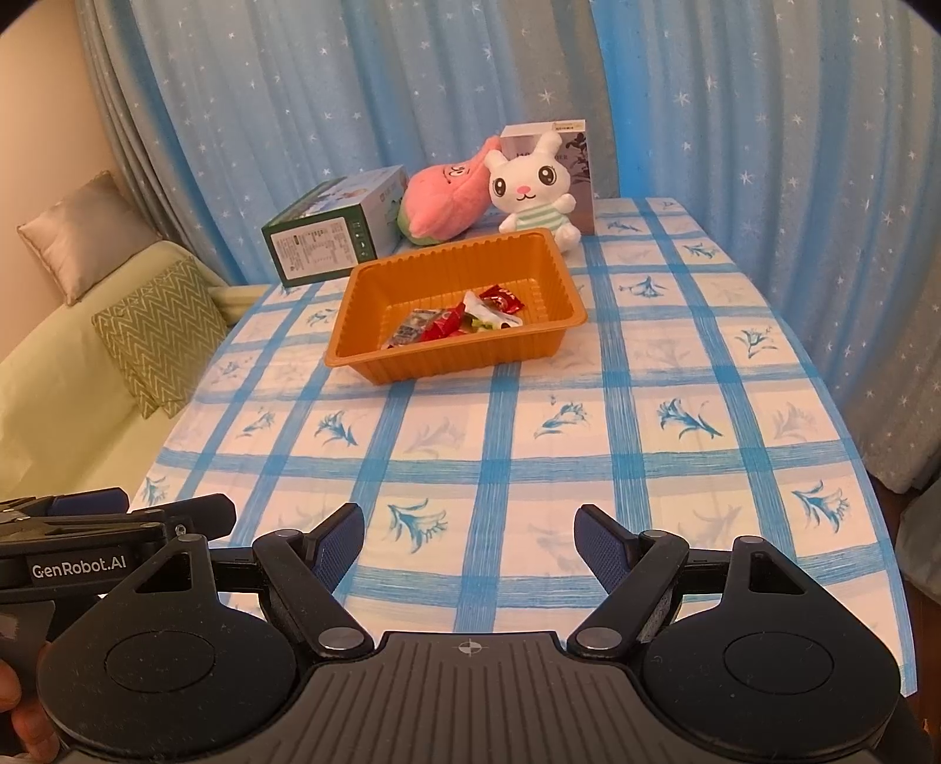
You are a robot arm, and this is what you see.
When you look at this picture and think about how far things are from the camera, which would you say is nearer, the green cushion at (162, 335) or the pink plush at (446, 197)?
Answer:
The pink plush.
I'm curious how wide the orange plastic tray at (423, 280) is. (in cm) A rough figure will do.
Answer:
27 centimetres.
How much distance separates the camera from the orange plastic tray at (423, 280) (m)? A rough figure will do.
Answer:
0.58 metres.
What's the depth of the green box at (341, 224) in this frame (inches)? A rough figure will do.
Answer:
26 inches.
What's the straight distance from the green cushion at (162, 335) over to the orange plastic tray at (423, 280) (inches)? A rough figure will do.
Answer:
39 inches.
